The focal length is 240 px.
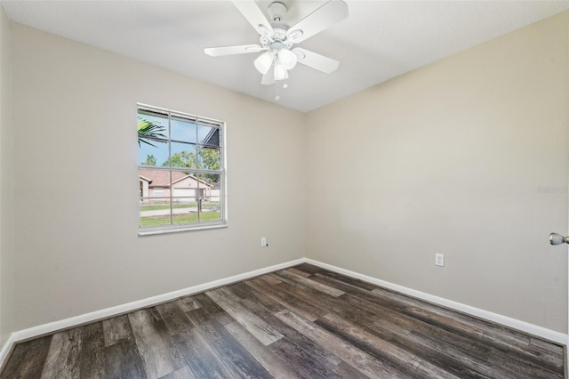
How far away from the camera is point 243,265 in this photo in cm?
322

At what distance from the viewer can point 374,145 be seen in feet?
9.98

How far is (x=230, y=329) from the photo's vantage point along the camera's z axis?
204cm

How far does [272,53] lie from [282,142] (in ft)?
6.23

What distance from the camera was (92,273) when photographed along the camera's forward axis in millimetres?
2188

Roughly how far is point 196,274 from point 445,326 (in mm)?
2502

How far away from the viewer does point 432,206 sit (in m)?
2.54

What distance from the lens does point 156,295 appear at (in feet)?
8.31

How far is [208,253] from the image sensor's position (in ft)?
9.57

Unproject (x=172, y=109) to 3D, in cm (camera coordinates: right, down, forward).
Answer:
(-121, -87, 266)

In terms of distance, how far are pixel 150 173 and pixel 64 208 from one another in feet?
2.51

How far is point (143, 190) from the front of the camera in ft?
8.36

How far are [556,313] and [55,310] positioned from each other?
13.1ft

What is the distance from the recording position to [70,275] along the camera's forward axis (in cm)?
210

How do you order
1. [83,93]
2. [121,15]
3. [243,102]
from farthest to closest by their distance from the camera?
[243,102] → [83,93] → [121,15]

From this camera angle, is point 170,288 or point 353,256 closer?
point 170,288

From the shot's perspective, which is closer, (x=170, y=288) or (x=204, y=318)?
(x=204, y=318)

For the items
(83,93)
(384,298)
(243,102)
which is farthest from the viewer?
(243,102)

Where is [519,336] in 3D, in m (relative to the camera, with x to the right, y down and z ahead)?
(1.85, 1.16, 1.92)

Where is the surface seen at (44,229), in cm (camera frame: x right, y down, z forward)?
(-196, 32, 199)

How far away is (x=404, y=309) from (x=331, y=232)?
4.57 feet

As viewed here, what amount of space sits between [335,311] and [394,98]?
2414 millimetres

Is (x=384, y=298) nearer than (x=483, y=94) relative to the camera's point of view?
No
